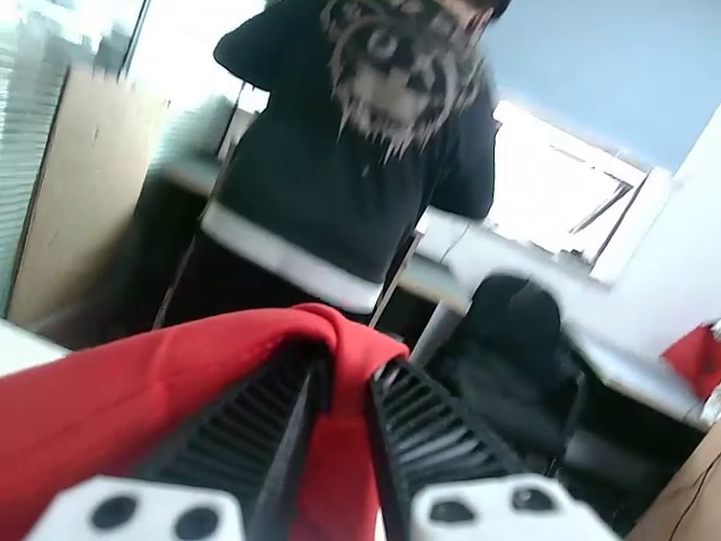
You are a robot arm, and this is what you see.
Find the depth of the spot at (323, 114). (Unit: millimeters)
899 mm

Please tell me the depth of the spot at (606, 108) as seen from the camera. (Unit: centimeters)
218.7 cm

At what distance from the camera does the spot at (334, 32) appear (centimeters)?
87.1 cm

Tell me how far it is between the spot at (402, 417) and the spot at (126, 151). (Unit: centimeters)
191.5 cm

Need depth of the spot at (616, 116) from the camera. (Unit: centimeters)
219.3 cm

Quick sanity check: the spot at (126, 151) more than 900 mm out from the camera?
yes

